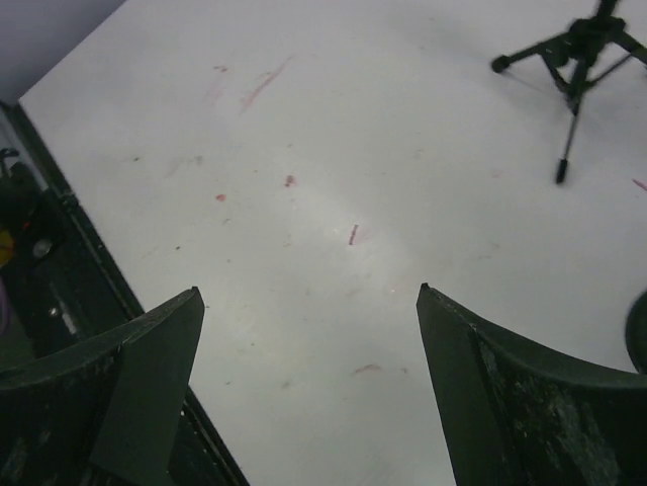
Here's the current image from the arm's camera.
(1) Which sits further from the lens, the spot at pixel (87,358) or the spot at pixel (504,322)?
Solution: spot at pixel (504,322)
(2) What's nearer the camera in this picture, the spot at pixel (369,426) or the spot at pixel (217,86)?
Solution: spot at pixel (369,426)
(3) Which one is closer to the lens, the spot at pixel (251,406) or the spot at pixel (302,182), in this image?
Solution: spot at pixel (251,406)
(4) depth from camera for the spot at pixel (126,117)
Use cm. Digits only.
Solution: 59.9
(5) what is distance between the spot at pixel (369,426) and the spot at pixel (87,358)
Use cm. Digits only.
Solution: 32.4
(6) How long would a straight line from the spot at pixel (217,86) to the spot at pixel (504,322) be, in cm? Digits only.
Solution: 48.1
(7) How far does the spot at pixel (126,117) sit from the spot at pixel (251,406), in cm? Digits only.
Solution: 46.8
